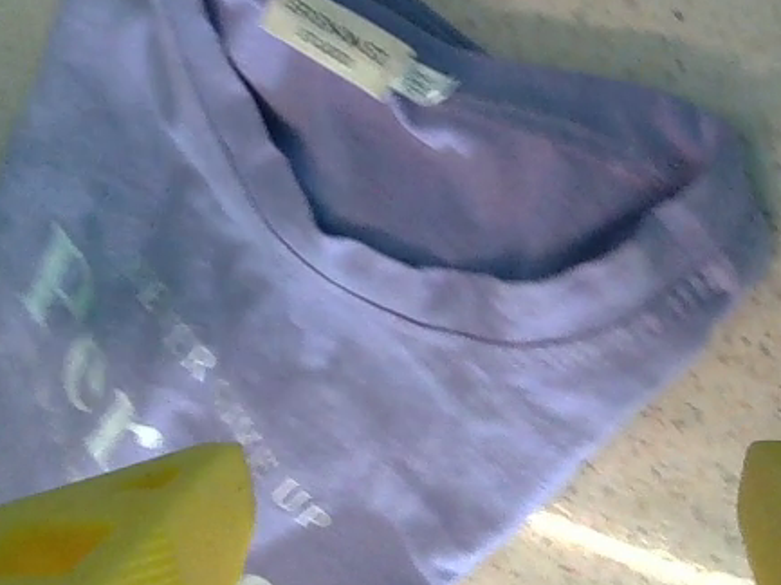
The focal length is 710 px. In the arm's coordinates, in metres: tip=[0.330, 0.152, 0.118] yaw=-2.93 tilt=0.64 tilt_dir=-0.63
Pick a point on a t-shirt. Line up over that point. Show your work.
T-shirt: at (307, 230)
Spot straight below the gripper: (648, 360)
Error right in the picture ≈ -0.098 m
Error up in the picture ≈ 0.031 m
Picture right, in the arm's axes = (cos(yaw), sin(yaw)) = (cos(-2.93), sin(-2.93)) = (-0.978, -0.210)
Picture up, in the arm's axes = (-sin(yaw), cos(yaw)) = (0.210, -0.978)
Move = error right × picture right + error up × picture up = -0.098 × (-0.978, -0.210) + 0.031 × (0.210, -0.978) = (0.102, -0.010) m
New position = tip + move = (0.330, 0.152) + (0.102, -0.010) = (0.432, 0.142) m
Length of the move = √(0.102² + (-0.010)²) = 0.102 m
Already lined up (within 0.02 m)? 0.102 ≥ 0.02, so no
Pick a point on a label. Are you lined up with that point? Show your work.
Label: at (314, 26)
Spot straight below the gripper: (648, 360)
Error right in the picture ≈ -0.083 m
Error up in the picture ≈ 0.085 m
Picture right, in the arm's axes = (cos(yaw), sin(yaw)) = (cos(-2.93), sin(-2.93)) = (-0.978, -0.210)
Picture up, in the arm's axes = (-sin(yaw), cos(yaw)) = (0.210, -0.978)
Move = error right × picture right + error up × picture up = -0.083 × (-0.978, -0.210) + 0.085 × (0.210, -0.978) = (0.099, -0.066) m
New position = tip + move = (0.330, 0.152) + (0.099, -0.066) = (0.429, 0.086) m
Length of the move = √(0.099² + (-0.066)²) = 0.119 m
Lined up (within 0.02 m)? 0.119 ≥ 0.02, so no
